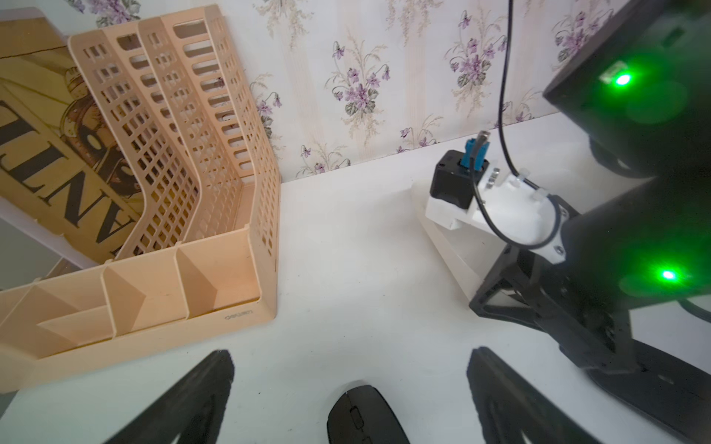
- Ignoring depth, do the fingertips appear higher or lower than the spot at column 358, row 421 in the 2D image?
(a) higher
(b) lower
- (a) higher
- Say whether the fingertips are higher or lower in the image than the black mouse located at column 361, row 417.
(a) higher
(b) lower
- (a) higher
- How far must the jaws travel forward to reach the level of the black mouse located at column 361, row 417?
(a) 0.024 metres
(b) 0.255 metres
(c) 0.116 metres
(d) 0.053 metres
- (d) 0.053 metres
